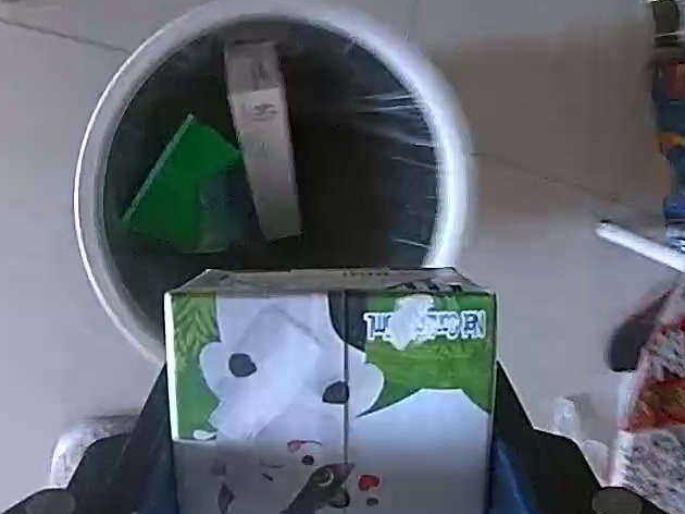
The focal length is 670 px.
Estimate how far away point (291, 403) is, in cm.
9.3
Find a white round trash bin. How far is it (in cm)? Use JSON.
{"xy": [378, 129], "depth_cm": 48.8}
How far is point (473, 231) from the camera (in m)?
0.73
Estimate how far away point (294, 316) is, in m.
0.09
